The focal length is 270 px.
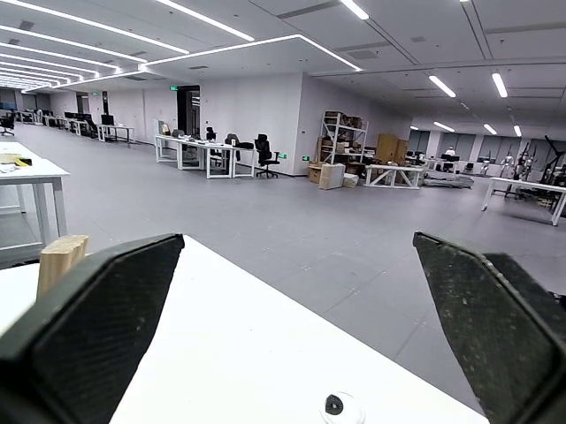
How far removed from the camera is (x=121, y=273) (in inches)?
2.56

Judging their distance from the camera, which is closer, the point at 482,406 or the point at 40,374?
the point at 40,374

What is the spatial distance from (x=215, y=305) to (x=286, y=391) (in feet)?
0.77

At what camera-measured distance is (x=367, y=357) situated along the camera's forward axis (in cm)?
45.9

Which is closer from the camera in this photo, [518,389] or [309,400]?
[518,389]

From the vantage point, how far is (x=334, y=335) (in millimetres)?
501

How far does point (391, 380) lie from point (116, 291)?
0.46 meters

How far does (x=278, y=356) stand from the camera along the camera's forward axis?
44.1 cm

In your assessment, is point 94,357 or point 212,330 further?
point 212,330

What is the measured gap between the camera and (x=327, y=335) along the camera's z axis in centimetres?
49.9

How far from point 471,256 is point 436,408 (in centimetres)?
42.6

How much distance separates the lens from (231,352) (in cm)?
43.9

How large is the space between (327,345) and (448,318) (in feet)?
1.44

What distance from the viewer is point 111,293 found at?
62 millimetres

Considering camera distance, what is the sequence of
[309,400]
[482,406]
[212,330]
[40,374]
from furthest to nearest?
1. [212,330]
2. [309,400]
3. [482,406]
4. [40,374]

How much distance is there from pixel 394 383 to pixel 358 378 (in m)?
0.06

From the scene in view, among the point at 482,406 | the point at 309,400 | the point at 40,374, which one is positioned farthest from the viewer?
the point at 309,400

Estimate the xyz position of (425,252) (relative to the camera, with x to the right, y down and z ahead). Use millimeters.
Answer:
(45, 9, 92)

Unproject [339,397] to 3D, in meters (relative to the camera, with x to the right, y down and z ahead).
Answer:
(0.065, 0.244, 0.381)

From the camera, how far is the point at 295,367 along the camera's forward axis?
0.42 meters

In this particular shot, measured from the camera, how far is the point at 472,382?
0.224 feet

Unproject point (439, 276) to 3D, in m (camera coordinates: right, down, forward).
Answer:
(0.045, 0.016, 0.084)

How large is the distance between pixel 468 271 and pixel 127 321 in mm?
88
